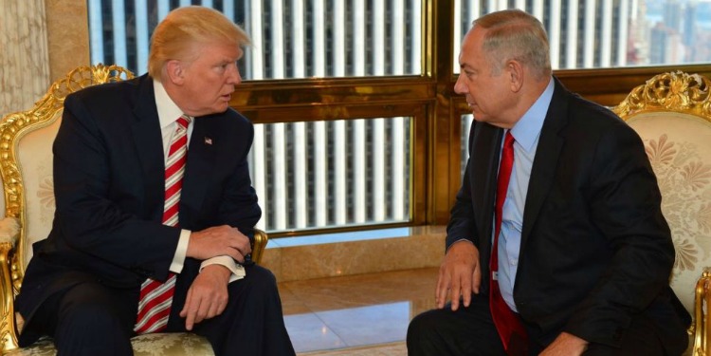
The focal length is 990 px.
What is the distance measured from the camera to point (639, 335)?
2502mm

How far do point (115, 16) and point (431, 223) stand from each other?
6.24 feet

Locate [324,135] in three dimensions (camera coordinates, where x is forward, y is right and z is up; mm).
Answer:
(5020, -156, 216)

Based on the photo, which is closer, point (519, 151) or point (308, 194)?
point (519, 151)

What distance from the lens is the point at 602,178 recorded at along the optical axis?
2510 millimetres

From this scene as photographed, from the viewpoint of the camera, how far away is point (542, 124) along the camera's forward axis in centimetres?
268

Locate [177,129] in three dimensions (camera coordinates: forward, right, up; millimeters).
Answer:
(2908, -521, 142)

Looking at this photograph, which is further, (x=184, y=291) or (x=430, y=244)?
(x=430, y=244)

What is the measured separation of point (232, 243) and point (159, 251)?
0.21 metres

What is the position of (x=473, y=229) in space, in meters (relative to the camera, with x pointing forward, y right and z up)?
(2.94, 0.35, -0.15)

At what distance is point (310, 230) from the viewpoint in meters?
5.07

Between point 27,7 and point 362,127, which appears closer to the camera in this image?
point 27,7

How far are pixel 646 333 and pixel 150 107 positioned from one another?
58.9 inches

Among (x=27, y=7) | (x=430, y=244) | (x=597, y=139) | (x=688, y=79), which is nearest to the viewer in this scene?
(x=597, y=139)

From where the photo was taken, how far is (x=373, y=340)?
160 inches

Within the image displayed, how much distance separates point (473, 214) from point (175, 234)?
2.88 feet

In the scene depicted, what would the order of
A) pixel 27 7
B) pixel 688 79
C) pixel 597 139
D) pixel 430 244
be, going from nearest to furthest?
pixel 597 139 → pixel 688 79 → pixel 27 7 → pixel 430 244

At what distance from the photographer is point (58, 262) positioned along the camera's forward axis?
2840 mm

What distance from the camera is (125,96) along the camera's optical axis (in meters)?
2.90

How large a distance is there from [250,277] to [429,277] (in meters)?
2.15

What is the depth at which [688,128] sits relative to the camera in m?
2.91

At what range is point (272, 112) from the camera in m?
4.85

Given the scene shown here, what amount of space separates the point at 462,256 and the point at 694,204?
2.26ft
